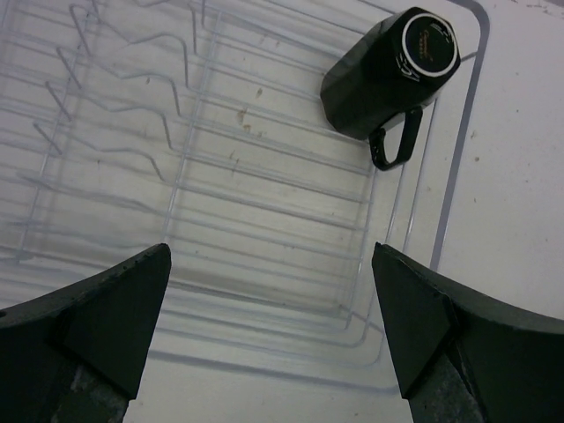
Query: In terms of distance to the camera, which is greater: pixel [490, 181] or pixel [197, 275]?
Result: pixel [490, 181]
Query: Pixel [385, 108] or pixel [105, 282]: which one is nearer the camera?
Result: pixel [105, 282]
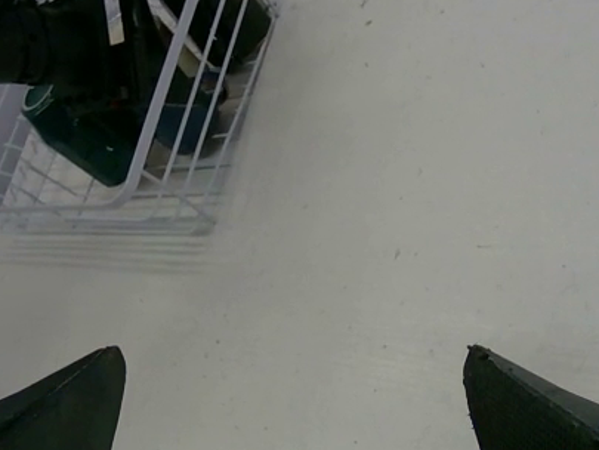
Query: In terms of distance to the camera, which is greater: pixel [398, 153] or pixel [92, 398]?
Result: pixel [398, 153]
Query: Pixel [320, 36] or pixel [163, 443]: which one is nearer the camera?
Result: pixel [163, 443]
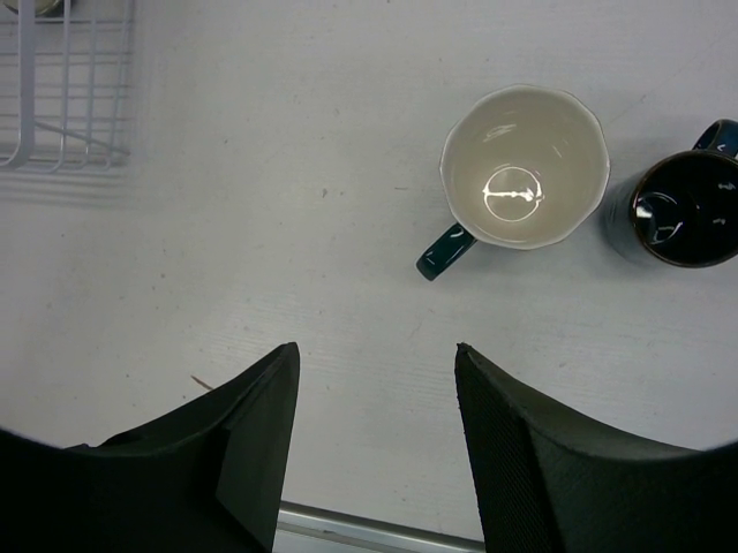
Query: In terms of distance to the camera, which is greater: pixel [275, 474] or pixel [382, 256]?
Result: pixel [382, 256]
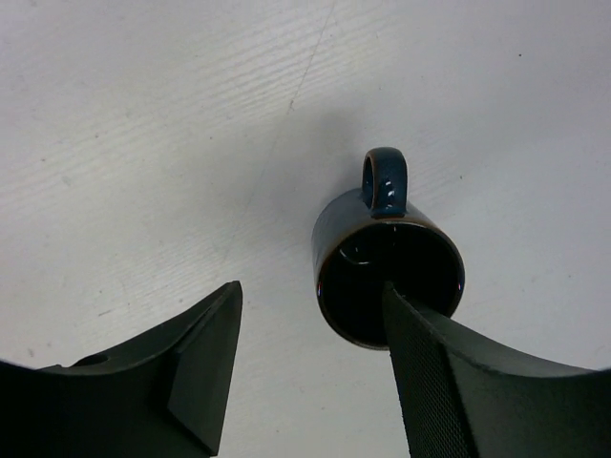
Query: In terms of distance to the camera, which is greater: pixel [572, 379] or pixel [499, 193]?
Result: pixel [499, 193]
